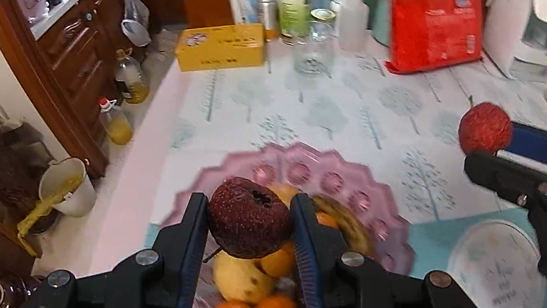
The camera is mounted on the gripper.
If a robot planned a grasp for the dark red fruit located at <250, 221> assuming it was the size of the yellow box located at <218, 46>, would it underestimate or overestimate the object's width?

overestimate

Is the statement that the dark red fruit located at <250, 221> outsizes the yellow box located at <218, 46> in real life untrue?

yes

